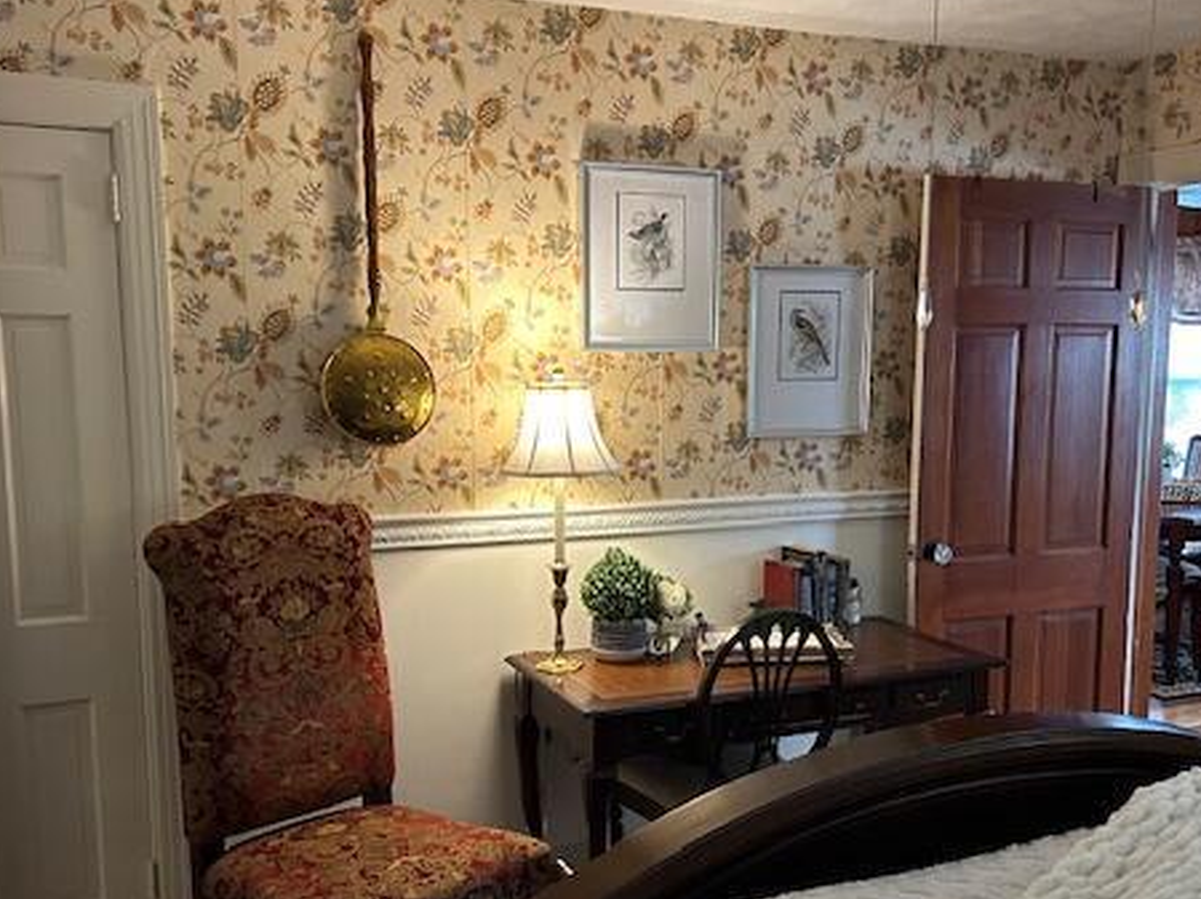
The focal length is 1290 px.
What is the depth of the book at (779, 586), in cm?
353.9
